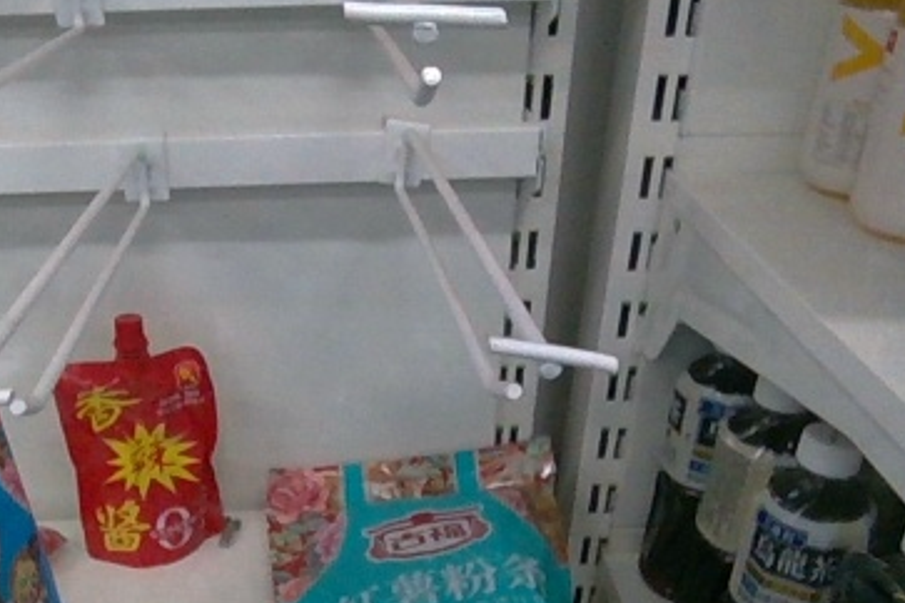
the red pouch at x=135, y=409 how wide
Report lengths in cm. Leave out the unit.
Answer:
9.1
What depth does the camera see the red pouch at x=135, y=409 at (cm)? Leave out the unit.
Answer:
61.8
